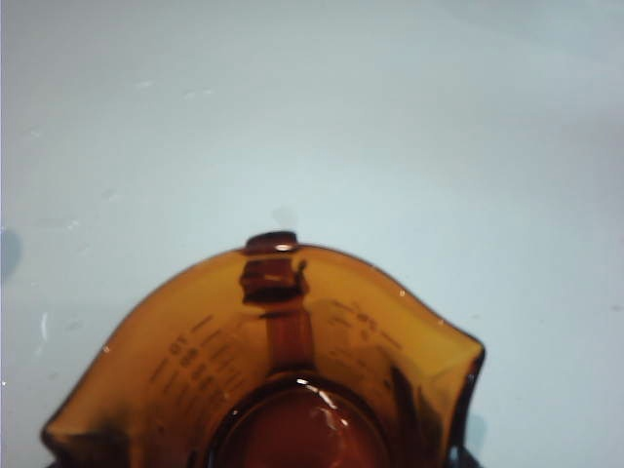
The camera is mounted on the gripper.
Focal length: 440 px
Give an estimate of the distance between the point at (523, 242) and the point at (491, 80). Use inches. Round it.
4 in
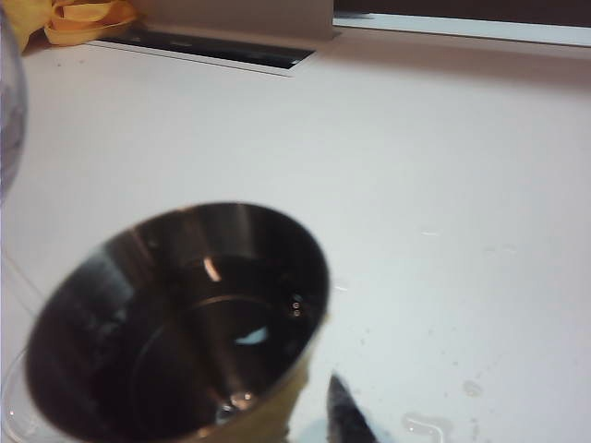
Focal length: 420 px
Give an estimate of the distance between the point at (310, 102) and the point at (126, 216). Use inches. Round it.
8 in
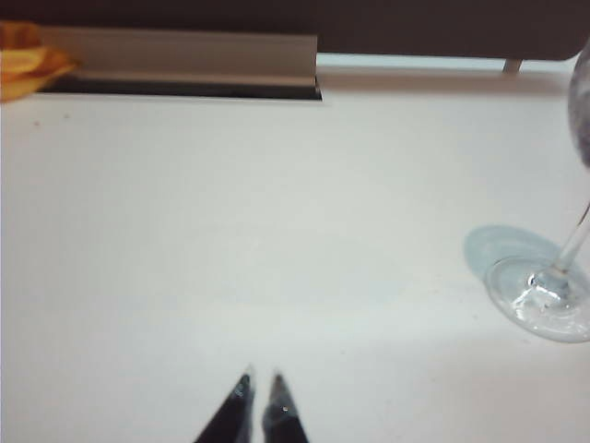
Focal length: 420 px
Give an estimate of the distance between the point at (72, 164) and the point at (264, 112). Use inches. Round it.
8 in
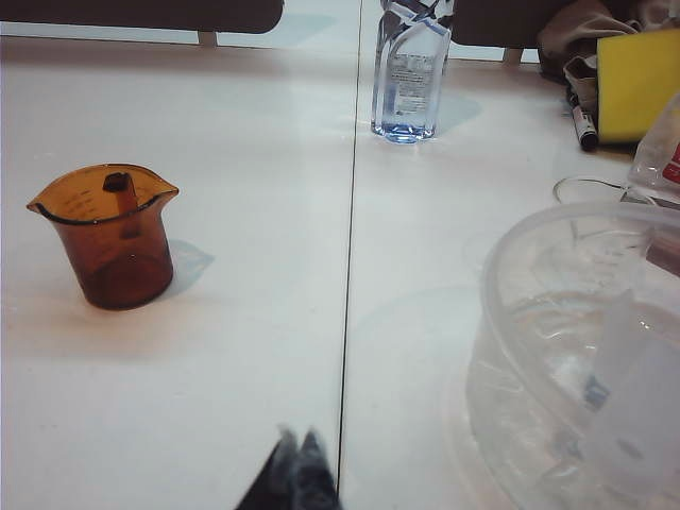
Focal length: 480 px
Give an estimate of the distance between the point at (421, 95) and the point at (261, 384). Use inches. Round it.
12 in
